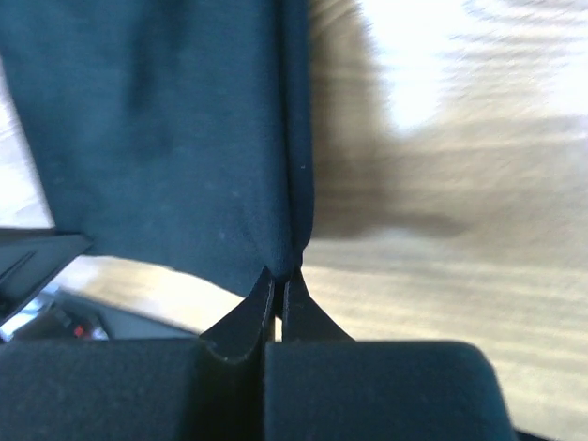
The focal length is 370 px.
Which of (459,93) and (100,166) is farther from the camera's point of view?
(100,166)

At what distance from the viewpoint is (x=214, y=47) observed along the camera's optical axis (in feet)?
0.519

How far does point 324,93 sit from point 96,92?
0.149 metres

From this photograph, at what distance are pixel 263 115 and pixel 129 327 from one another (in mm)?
346

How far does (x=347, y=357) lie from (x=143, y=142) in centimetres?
21.6

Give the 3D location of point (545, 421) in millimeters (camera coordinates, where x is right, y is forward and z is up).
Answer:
(116, 165, -93)

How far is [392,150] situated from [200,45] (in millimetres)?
96

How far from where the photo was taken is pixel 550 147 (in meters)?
0.114

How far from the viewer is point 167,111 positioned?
19.7cm

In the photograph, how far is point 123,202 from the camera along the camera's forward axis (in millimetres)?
258

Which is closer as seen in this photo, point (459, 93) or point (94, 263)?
point (459, 93)

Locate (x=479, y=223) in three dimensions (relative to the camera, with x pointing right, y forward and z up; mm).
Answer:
(70, 138, -1)

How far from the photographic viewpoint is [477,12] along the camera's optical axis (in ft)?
0.354

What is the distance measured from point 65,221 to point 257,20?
23.4cm

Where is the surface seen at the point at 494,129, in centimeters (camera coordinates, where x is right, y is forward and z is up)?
(6.6, 12.0, 3.0)

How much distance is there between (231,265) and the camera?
0.222 m

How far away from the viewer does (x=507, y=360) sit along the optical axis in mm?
161

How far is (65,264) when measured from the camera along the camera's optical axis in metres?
0.283

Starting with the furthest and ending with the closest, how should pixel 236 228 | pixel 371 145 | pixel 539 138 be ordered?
pixel 236 228, pixel 371 145, pixel 539 138

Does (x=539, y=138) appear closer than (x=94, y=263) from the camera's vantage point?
Yes

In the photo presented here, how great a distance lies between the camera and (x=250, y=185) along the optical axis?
174 mm

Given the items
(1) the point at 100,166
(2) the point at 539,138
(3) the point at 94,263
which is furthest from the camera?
(3) the point at 94,263

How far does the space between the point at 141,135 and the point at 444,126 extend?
0.168 m
